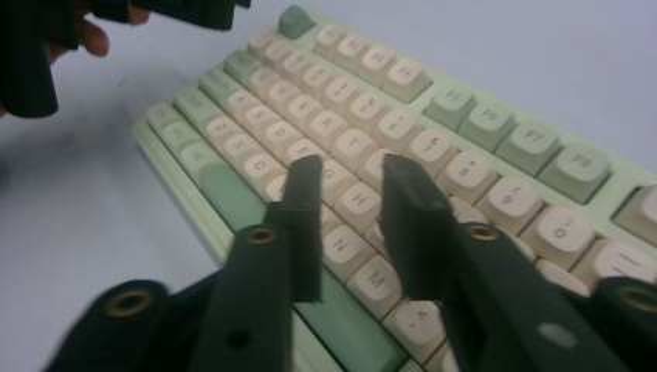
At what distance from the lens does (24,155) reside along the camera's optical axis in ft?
0.762

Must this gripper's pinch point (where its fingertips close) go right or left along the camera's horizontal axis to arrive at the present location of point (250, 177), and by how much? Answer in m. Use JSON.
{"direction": "left", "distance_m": 0.044}

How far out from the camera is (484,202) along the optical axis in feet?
0.414

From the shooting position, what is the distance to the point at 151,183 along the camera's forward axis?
0.657 feet

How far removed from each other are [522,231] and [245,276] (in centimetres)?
10.5

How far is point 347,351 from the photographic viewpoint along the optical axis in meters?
0.110

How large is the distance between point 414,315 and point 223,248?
0.080 metres

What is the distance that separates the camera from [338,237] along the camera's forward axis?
130 mm

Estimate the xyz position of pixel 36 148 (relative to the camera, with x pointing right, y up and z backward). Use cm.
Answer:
(-20.5, 2.7, -23.5)

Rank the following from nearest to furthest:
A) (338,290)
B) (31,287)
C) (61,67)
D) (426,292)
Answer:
(426,292)
(338,290)
(31,287)
(61,67)

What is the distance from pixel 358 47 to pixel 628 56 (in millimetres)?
166

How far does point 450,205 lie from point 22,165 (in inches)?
11.01

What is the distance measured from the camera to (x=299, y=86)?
185 millimetres

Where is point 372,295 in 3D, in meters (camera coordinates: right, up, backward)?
(0.015, -0.038, -0.116)

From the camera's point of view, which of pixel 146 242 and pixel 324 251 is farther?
pixel 146 242

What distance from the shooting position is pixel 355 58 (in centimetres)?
18.2

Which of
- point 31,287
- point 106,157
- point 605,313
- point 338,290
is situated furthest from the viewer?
point 106,157

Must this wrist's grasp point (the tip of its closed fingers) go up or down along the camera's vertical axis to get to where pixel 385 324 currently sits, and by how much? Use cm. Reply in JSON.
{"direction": "down", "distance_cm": 4.0}

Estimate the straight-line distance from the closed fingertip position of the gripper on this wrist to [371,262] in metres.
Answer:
0.025

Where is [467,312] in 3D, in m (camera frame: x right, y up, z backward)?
(0.028, -0.025, -0.067)

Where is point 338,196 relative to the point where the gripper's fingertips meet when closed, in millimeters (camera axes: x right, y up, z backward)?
(-4, 2, -29)

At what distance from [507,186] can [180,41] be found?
283 millimetres

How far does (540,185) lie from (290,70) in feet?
0.442

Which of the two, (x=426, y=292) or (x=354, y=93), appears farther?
(x=354, y=93)

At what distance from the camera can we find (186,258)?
16.9 centimetres

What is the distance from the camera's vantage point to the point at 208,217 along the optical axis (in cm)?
15.3
